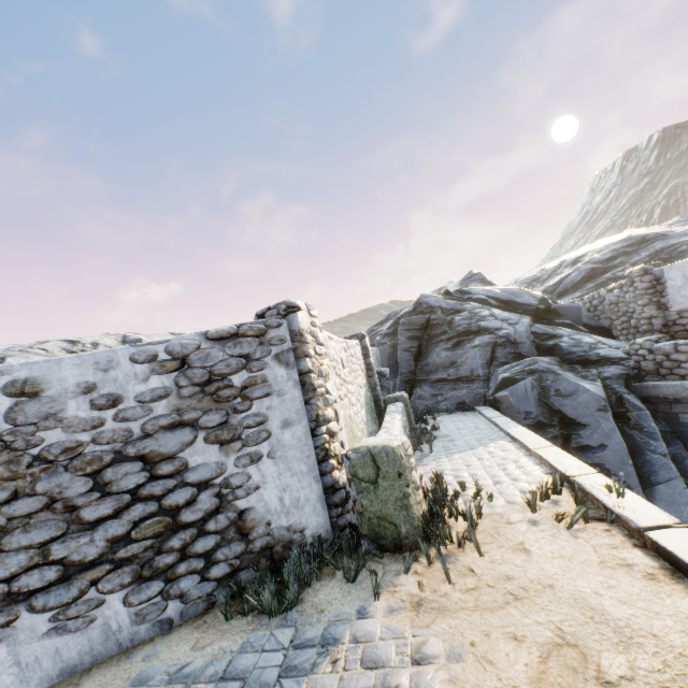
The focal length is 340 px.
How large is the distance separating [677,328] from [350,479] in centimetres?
1084

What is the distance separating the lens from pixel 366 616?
118 inches

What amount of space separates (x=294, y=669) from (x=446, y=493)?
3.00 m

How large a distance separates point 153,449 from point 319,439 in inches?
73.2

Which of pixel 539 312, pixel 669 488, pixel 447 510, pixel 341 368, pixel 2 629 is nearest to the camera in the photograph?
pixel 2 629

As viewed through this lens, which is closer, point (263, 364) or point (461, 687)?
point (461, 687)

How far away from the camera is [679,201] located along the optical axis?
3041 inches

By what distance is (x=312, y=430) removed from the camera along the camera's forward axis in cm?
436

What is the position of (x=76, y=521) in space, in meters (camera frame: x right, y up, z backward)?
(-2.58, -1.72, -3.32)

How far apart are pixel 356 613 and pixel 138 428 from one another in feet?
9.22

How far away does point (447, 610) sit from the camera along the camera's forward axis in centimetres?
285

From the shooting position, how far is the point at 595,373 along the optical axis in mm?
10094

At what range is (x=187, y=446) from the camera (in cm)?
381

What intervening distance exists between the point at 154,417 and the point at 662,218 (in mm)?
109936

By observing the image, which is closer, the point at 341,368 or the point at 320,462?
the point at 320,462

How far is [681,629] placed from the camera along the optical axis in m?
2.22

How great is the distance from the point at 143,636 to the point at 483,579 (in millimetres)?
3315

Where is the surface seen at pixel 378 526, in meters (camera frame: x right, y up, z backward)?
(0.40, -2.11, -3.99)

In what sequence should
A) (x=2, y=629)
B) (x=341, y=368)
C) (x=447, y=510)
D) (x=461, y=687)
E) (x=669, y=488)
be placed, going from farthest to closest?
1. (x=669, y=488)
2. (x=341, y=368)
3. (x=447, y=510)
4. (x=2, y=629)
5. (x=461, y=687)

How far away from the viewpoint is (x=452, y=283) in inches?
898

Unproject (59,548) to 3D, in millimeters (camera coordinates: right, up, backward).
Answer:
(-2678, -1929, -3240)

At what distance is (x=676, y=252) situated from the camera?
58.9 feet

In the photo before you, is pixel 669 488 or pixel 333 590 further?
pixel 669 488
